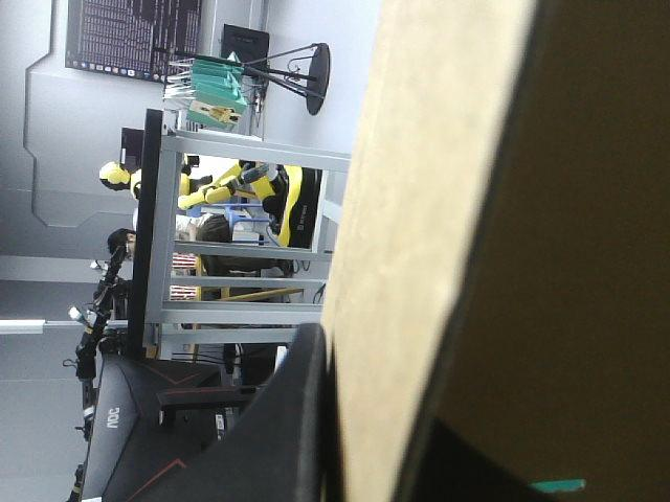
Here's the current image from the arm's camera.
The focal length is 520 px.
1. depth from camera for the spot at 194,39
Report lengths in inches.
189.4
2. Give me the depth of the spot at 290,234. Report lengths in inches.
123.9
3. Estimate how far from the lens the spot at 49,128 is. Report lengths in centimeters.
468.1
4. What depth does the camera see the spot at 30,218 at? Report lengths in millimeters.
4798
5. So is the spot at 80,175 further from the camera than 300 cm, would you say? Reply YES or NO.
YES
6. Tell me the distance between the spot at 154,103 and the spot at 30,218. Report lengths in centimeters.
154.6
